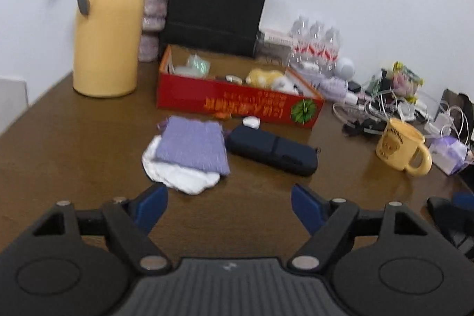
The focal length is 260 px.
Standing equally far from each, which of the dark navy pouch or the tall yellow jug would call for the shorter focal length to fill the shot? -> The tall yellow jug
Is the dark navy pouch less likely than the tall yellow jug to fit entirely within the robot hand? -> No
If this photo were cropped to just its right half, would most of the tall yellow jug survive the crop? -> No
